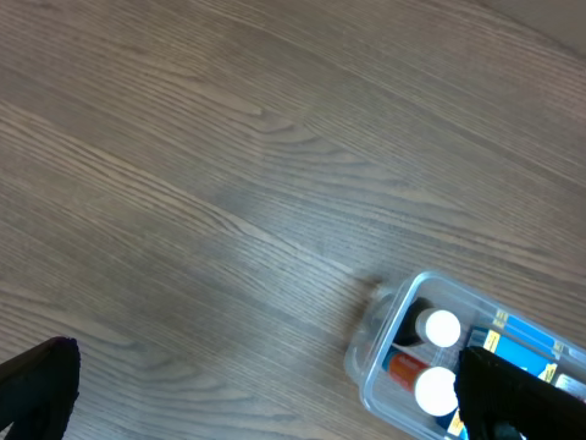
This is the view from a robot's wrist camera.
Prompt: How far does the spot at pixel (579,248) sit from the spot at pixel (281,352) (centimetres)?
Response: 37.4 cm

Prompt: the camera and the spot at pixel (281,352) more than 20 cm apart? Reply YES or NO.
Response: YES

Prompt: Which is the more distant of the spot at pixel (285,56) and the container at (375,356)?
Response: the spot at pixel (285,56)

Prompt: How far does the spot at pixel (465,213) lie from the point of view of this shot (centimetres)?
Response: 47.1 cm

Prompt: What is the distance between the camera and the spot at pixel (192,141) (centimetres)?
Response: 42.7 cm

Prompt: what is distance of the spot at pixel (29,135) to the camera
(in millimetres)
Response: 399 mm

